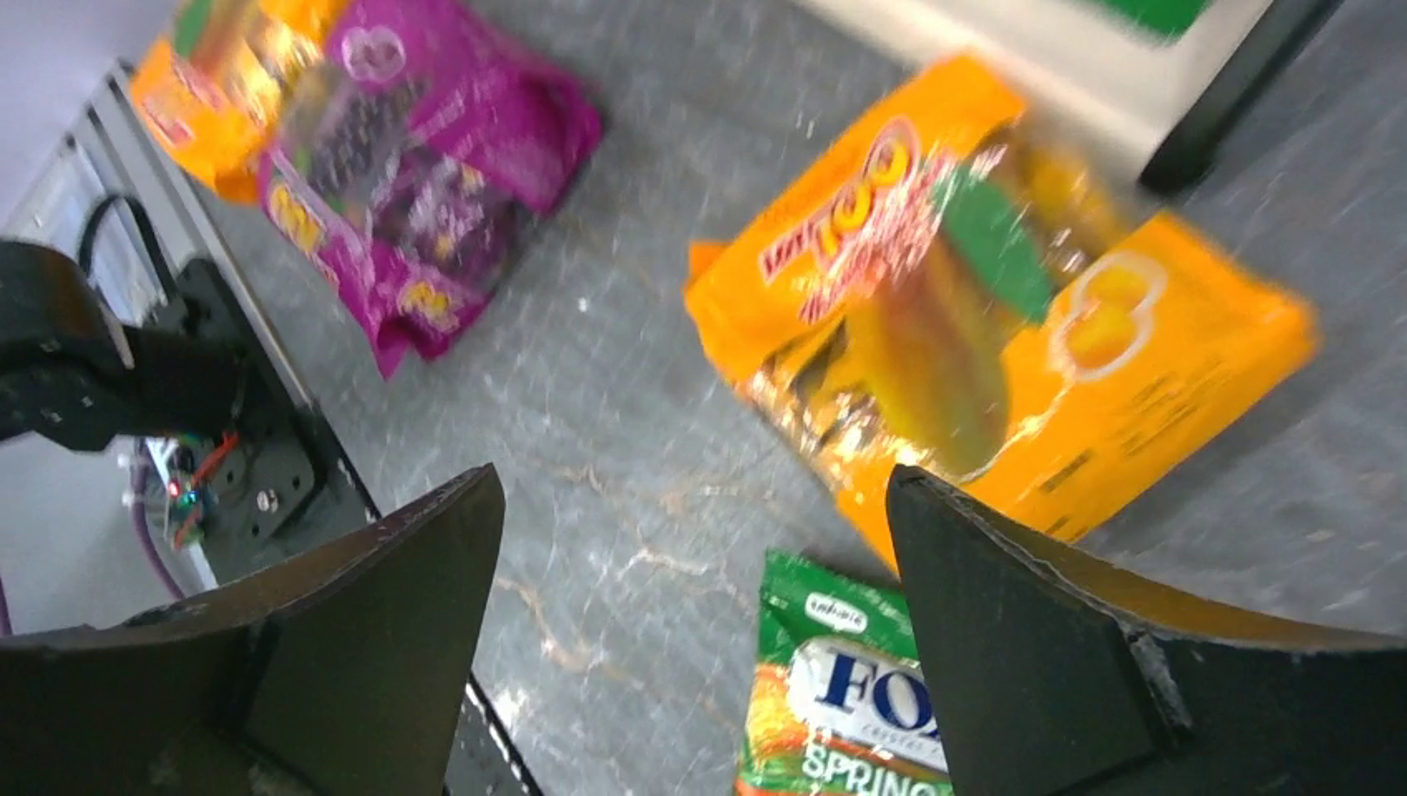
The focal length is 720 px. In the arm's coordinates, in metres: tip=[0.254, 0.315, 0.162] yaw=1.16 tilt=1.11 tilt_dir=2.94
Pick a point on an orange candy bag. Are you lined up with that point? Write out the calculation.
Orange candy bag: at (969, 330)
Going straight down, the gripper lands at: (838, 505)
Offset right in the picture ≈ 0.054 m
Offset up in the picture ≈ 0.048 m
Picture right, in the arm's axes = (cos(yaw), sin(yaw)) = (cos(1.16), sin(1.16)) = (0.399, 0.917)
Picture up, in the arm's axes = (-sin(yaw), cos(yaw)) = (-0.917, 0.399)
Move = offset right × picture right + offset up × picture up = 0.054 × (0.399, 0.917) + 0.048 × (-0.917, 0.399) = (-0.022, 0.069) m
Goal = tip + move = (0.254, 0.315) + (-0.022, 0.069) = (0.232, 0.384) m
Length of the move = √((-0.022)² + 0.069²) = 0.072 m
Lined up (within 0.02 m)? 0.072 ≥ 0.02, so no
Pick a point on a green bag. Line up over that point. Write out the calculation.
Green bag: at (842, 728)
Going straight down, the gripper lands at: (838, 505)
Offset right in the picture ≈ 0.003 m
Offset up in the picture ≈ -0.078 m
Picture right, in the arm's axes = (cos(yaw), sin(yaw)) = (cos(1.16), sin(1.16)) = (0.399, 0.917)
Picture up, in the arm's axes = (-sin(yaw), cos(yaw)) = (-0.917, 0.399)
Move = offset right × picture right + offset up × picture up = 0.003 × (0.399, 0.917) + (-0.078) × (-0.917, 0.399) = (0.073, -0.028) m
Goal = tip + move = (0.254, 0.315) + (0.073, -0.028) = (0.327, 0.287) m
Length of the move = √(0.073² + (-0.028)²) = 0.078 m
Already lined up (within 0.02 m)? 0.078 ≥ 0.02, so no
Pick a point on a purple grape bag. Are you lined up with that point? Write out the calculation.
Purple grape bag: at (437, 140)
Going straight down, the gripper lands at: (838, 505)
Offset right in the picture ≈ -0.155 m
Offset up in the picture ≈ 0.156 m
Picture right, in the arm's axes = (cos(yaw), sin(yaw)) = (cos(1.16), sin(1.16)) = (0.399, 0.917)
Picture up, in the arm's axes = (-sin(yaw), cos(yaw)) = (-0.917, 0.399)
Move = offset right × picture right + offset up × picture up = -0.155 × (0.399, 0.917) + 0.156 × (-0.917, 0.399) = (-0.205, -0.080) m
Goal = tip + move = (0.254, 0.315) + (-0.205, -0.080) = (0.049, 0.235) m
Length of the move = √((-0.205)² + (-0.080)²) = 0.220 m
Lined up (within 0.02 m)? 0.220 ≥ 0.02, so no
